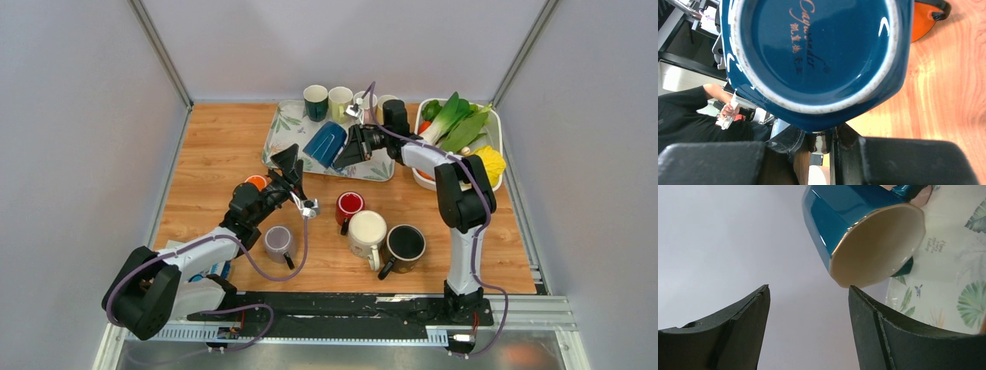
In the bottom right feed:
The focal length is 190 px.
[request] Fingertips: closer than 16 cm to the tray near x=953, y=270?
[reply] No
